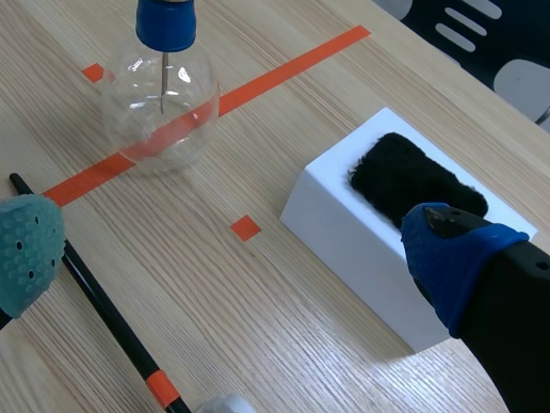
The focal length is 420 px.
1. From where this photo was taken, how far away is pixel (357, 290)? Give it in cm. Leave out the unit.
33.7
2. the depth at pixel (455, 372)? Give it in cm. Leave out the unit.
32.8
3. In this picture, how far from the camera is pixel (246, 343)? Give it in cm. Leave out the unit.
30.5
4. Is pixel (130, 58) farther from the camera than pixel (536, 195), or is it the other way around?
pixel (536, 195)
